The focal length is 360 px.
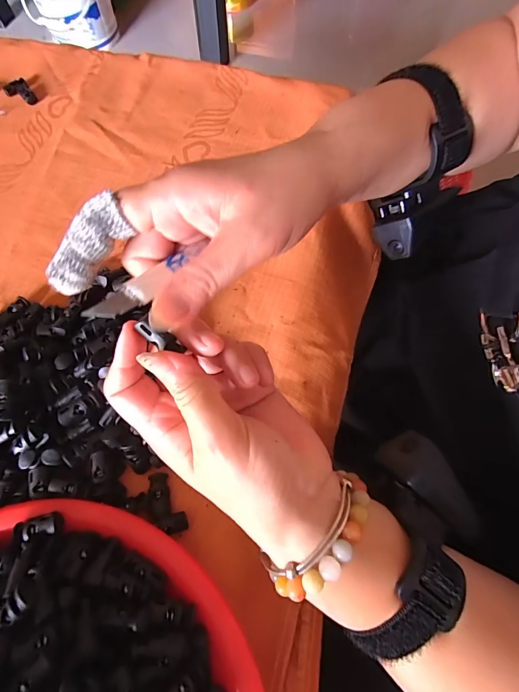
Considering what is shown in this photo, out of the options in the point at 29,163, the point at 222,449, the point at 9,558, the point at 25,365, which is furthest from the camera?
the point at 29,163

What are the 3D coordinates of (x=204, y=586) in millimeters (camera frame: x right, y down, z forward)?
(-33, 137, 216)

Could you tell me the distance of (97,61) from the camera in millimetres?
407

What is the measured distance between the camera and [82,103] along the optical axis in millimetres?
380

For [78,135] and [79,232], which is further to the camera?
[78,135]

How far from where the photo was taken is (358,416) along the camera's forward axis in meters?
0.389

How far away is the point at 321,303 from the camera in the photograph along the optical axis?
0.304 m

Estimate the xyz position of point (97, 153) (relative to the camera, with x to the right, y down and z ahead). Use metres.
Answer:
(-0.173, -0.206, 0.364)

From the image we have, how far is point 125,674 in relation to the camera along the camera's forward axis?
18.3 centimetres

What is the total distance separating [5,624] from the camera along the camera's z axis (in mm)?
184

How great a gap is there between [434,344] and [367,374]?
76mm

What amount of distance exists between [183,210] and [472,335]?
0.259 m

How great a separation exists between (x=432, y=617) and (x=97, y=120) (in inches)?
19.43

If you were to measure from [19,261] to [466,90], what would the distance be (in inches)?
14.43

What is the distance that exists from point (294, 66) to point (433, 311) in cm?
172.5

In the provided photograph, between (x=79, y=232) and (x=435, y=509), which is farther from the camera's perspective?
(x=435, y=509)

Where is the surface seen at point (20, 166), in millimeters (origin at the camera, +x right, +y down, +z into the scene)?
(-253, -191, 358)

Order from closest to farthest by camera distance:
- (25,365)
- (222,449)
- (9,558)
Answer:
(222,449), (9,558), (25,365)

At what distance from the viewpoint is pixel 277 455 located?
0.560 feet

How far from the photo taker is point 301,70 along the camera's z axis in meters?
1.572

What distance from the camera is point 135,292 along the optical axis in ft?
0.552

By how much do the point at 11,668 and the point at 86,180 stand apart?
0.378 metres

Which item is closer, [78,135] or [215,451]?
[215,451]
